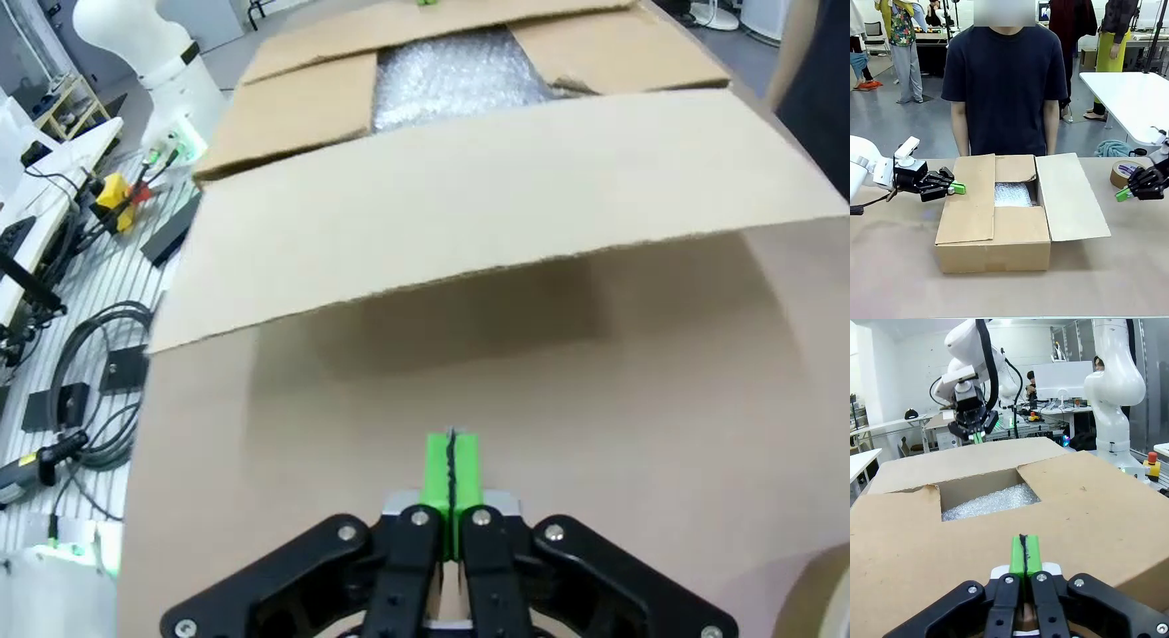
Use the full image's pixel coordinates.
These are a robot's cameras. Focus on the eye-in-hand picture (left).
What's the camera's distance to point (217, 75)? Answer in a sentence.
The estimated depth of point (217, 75) from the camera is 2769 millimeters.
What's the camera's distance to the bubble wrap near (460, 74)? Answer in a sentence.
The estimated depth of the bubble wrap near (460, 74) from the camera is 302 millimeters.
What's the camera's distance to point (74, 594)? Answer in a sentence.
The estimated depth of point (74, 594) from the camera is 310 millimeters.
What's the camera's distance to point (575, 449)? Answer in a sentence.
The estimated depth of point (575, 449) from the camera is 240 millimeters.
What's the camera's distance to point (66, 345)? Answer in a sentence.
The estimated depth of point (66, 345) from the camera is 546 millimeters.
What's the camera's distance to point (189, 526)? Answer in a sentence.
The estimated depth of point (189, 526) from the camera is 257 millimeters.
